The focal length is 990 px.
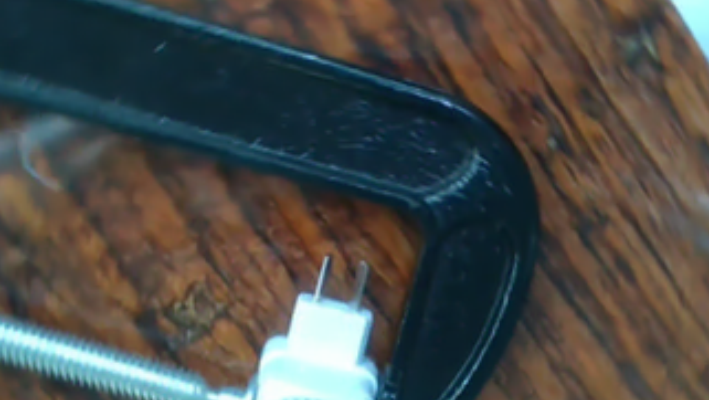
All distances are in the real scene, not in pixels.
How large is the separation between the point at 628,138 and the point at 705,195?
1.41 inches

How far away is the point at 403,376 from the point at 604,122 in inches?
4.60

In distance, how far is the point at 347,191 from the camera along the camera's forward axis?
0.352 meters

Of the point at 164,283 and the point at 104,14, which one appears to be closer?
the point at 104,14

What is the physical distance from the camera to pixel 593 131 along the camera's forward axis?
363mm

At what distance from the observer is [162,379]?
35.3 centimetres

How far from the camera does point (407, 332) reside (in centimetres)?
35.3

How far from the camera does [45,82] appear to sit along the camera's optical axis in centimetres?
34.8

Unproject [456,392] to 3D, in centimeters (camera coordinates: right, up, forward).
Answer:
(3.6, -6.8, 35.8)

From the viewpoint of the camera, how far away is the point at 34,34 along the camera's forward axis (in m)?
0.347

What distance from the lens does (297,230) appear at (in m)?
0.368

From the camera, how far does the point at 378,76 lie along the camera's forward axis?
0.349 metres

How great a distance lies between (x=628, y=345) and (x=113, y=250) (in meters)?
0.194

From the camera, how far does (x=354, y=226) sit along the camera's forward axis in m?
0.368

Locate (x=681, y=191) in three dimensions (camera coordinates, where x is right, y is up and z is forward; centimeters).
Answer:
(12.0, 0.3, 36.7)

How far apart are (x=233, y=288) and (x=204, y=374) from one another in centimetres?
3.5

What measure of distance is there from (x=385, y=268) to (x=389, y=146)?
48 mm

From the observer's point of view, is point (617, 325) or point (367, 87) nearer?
point (367, 87)

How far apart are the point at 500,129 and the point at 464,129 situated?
1.2 cm

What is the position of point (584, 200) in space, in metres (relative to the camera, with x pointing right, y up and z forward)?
(0.084, 0.000, 0.366)
